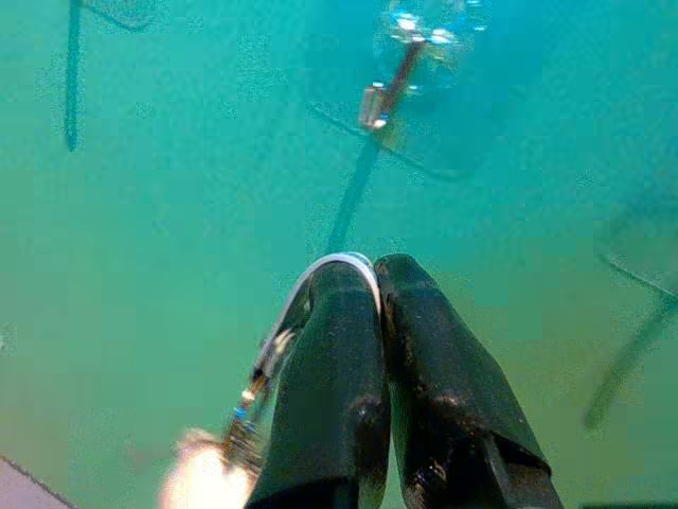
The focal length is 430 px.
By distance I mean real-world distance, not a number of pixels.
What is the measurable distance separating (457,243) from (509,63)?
5.4cm

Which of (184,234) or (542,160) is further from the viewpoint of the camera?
(184,234)

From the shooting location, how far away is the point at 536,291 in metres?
0.134

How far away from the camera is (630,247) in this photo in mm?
123

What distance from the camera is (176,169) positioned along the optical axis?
0.156m

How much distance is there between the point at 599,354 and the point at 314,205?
4.09 inches

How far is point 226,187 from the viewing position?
0.153 meters

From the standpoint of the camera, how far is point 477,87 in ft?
0.391

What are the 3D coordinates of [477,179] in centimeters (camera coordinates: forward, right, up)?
(12.8, 4.2, 2.1)

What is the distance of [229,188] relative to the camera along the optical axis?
0.152 meters

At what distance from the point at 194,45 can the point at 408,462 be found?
0.445 ft

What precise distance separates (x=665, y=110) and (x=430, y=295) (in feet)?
0.285

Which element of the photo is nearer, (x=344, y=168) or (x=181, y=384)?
(x=344, y=168)

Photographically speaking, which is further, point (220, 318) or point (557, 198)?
point (220, 318)

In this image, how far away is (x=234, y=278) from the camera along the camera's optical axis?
0.542ft

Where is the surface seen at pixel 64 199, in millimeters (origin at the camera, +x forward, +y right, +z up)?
(179, -115, 22)

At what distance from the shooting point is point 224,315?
0.565 feet
